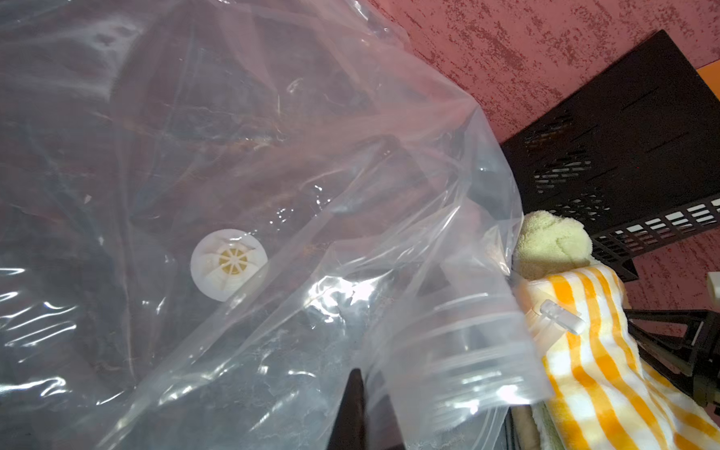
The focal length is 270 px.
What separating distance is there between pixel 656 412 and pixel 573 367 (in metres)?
0.086

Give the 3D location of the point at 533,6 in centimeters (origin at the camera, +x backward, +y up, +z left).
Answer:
(-40.1, 30.5, -25.9)

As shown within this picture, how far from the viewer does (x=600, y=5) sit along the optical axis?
38.9cm

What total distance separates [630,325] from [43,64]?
1.979ft

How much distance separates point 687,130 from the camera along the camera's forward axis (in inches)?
13.61

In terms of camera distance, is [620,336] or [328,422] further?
[620,336]

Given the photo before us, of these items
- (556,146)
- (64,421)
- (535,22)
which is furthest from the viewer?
(556,146)

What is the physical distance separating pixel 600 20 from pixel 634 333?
42.1 centimetres

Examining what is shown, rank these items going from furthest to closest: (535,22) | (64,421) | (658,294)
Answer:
(658,294) > (535,22) > (64,421)

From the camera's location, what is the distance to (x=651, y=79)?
392 millimetres

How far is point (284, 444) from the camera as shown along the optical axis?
0.193 meters

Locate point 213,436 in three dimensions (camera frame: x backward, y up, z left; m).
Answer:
(-0.174, -0.127, 0.093)

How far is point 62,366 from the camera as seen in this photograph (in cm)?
15.2

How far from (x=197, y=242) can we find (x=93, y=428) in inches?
4.38

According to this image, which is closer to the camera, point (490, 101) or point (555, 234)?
point (555, 234)

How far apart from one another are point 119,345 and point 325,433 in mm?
151

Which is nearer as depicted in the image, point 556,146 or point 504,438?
point 504,438

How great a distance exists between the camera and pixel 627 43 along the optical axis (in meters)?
0.422

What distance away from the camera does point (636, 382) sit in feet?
0.912

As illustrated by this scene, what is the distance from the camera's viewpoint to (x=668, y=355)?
10.86 inches

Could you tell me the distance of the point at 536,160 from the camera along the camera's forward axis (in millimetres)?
526

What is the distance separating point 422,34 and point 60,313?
1.738 ft

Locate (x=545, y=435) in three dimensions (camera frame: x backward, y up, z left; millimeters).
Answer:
(-281, -209, -197)
